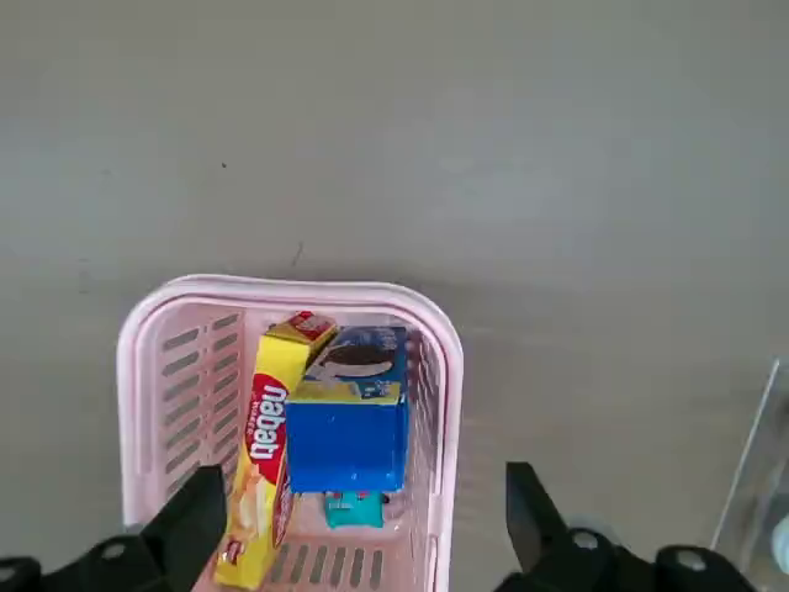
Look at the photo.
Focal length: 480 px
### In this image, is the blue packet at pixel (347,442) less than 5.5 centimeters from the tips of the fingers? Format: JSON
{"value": false}

